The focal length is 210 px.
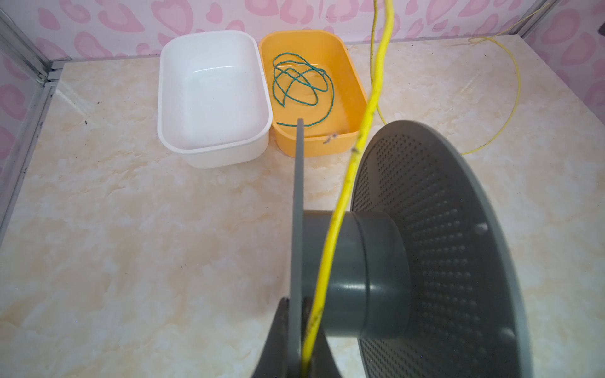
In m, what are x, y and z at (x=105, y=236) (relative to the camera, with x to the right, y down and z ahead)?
(-0.264, 0.062, 0.296)

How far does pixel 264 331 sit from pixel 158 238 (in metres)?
0.189

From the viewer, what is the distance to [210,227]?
312 mm

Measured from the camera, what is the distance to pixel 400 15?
0.516 meters

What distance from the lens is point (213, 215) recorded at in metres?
0.319

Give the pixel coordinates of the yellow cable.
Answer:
(340, 209)

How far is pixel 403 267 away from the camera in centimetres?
10.8

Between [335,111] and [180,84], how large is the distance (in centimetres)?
29.9

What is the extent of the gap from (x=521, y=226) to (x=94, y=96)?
0.780 meters

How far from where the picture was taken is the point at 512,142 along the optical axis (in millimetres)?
422

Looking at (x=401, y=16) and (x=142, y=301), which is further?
(x=401, y=16)

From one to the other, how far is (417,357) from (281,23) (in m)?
0.574

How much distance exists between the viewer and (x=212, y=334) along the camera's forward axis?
0.259m

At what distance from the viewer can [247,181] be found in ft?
1.135

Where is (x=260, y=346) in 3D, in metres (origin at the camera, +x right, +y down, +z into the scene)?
(-0.041, 0.179, 0.257)

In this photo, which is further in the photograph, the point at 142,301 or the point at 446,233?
the point at 142,301

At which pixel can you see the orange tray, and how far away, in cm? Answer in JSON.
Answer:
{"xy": [314, 144], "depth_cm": 31.9}

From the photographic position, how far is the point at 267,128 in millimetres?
303

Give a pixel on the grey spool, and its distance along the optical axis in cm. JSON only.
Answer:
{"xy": [369, 272], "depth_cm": 10.7}

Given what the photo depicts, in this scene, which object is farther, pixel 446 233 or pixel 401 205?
pixel 401 205
